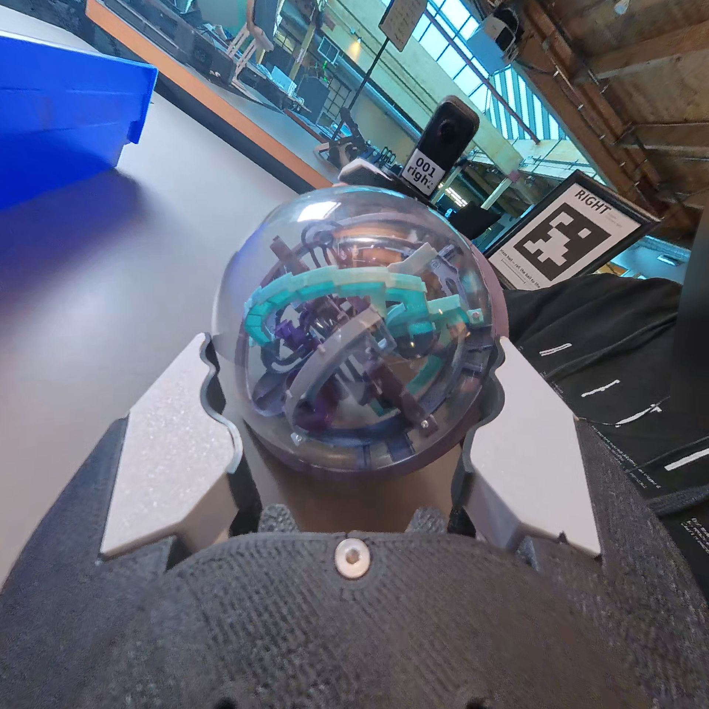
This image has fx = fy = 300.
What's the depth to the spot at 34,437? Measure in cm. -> 12.4 cm.
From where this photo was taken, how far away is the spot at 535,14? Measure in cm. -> 371.9 cm.
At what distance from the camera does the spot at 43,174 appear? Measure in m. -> 0.206 m.
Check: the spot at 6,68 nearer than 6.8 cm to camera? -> No.
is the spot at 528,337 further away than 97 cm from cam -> No.
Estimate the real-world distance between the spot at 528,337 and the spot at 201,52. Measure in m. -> 0.926 m.
